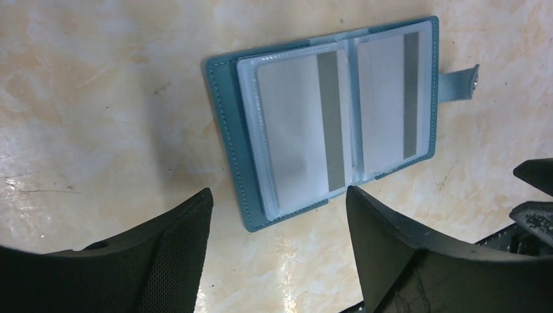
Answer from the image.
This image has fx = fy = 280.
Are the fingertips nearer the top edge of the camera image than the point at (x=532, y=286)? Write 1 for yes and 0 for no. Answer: 1
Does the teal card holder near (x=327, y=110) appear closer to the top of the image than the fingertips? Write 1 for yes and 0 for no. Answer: 1
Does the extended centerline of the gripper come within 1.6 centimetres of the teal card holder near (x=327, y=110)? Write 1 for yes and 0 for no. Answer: 0
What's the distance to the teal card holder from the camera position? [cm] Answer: approximately 16.6 centimetres
